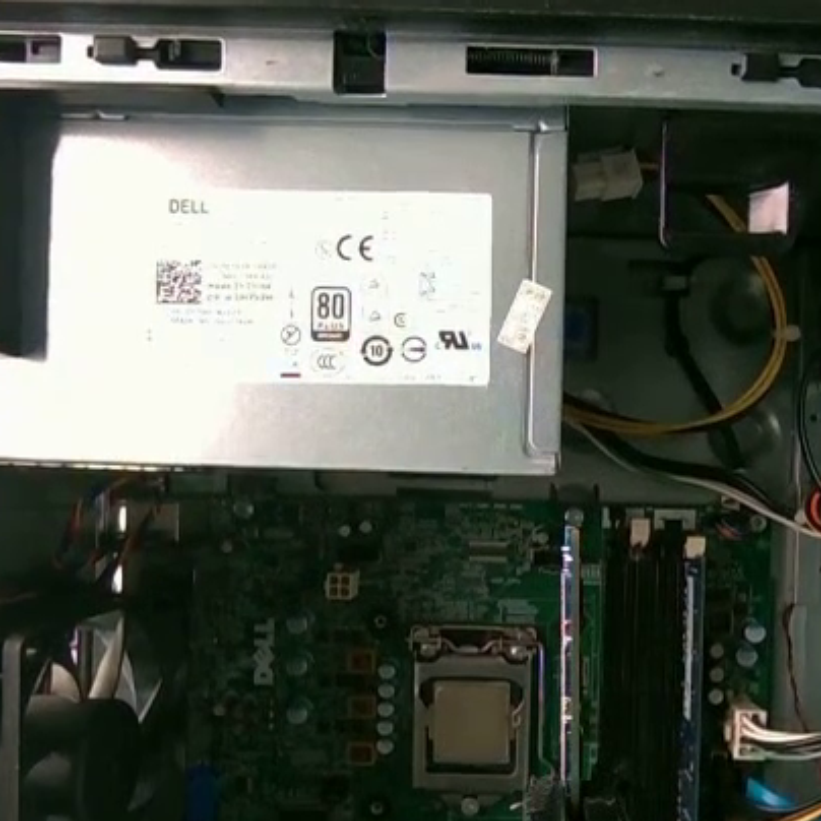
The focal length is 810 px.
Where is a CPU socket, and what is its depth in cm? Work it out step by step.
Location: (474, 716)
Edges: (475, 626), (475, 795)
Apparent size = 795 - 626 = 169 px
True size ~ 6.6 cm
Distance = focal length * true size / apparent size = 810 * 6.6 / 169 = 31.6 cm
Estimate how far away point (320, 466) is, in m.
0.178
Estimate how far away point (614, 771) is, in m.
0.315
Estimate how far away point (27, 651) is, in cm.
18.1
